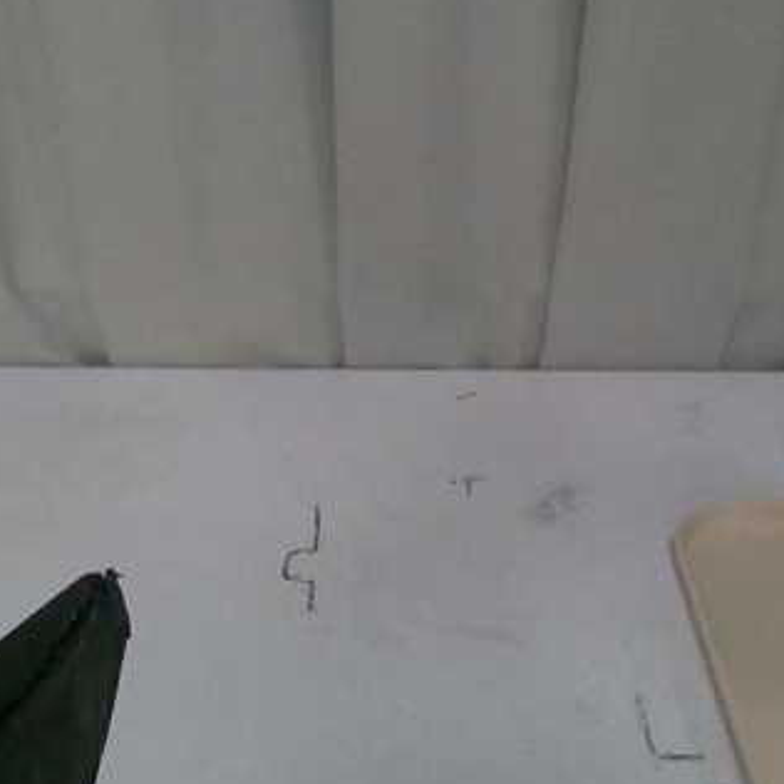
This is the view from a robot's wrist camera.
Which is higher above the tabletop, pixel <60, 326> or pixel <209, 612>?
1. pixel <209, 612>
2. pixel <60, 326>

2

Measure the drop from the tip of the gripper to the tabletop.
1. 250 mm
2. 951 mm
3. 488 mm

1

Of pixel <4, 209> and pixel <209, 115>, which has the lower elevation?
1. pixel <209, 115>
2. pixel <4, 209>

2

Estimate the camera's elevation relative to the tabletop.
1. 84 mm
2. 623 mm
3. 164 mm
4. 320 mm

4

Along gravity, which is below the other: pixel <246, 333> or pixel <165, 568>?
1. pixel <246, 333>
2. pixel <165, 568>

2

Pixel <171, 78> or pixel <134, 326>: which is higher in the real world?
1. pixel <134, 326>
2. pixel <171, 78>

2

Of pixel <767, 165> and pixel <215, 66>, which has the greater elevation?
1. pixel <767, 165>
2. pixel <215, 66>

2

